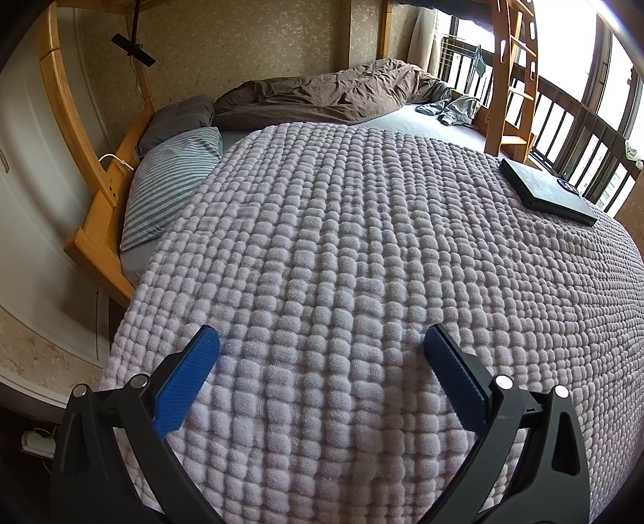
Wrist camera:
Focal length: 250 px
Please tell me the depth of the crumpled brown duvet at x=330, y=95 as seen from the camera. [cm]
124.1 cm
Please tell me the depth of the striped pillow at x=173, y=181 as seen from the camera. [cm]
67.2 cm
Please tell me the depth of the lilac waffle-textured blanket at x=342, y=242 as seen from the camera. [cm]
14.2 cm
